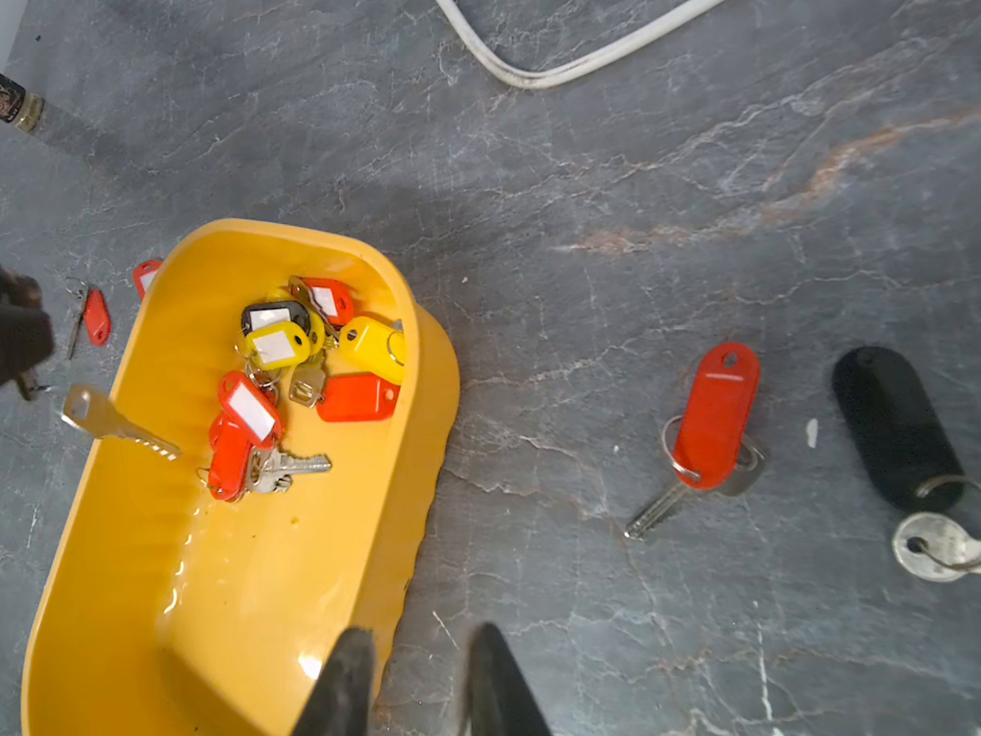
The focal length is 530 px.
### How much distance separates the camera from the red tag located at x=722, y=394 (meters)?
About 0.182 m

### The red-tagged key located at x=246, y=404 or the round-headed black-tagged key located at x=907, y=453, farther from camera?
The red-tagged key

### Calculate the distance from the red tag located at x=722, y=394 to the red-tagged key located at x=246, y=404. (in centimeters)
About 22.2 cm

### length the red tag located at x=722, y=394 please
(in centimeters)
About 4.9 cm

